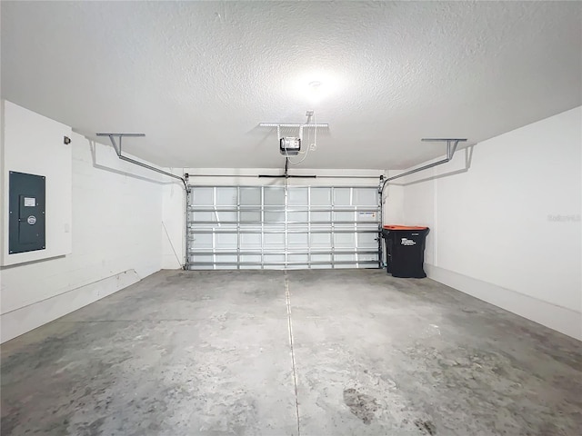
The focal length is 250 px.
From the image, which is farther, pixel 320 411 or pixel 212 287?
pixel 212 287

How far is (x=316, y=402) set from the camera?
165cm

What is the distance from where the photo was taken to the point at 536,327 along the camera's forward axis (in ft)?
9.13

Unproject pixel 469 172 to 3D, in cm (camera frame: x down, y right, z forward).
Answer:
(-73, 285, 397)

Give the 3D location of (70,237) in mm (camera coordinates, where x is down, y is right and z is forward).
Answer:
(250, -2825, 3191)

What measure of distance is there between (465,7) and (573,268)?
2890 mm

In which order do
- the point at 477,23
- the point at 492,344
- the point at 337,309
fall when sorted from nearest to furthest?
the point at 477,23 < the point at 492,344 < the point at 337,309

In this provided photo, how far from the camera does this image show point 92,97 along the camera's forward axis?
2.31 meters

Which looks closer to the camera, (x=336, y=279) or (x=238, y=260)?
(x=336, y=279)

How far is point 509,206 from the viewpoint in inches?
129

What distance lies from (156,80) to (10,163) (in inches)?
72.1

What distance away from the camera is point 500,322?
293 centimetres

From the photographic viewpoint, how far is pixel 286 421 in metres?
1.50

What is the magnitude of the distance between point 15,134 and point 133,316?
2.29 m

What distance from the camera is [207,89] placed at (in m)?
2.16

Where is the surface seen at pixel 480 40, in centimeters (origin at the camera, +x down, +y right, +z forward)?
(-109, 117, 153)

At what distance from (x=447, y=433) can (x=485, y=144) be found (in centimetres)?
376

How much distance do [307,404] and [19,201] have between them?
3.32m

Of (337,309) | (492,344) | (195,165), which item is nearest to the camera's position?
(492,344)

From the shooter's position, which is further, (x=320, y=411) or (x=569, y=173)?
(x=569, y=173)

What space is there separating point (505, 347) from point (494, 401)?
0.96 m

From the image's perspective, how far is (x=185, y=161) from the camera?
16.8ft

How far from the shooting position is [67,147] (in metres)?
3.09
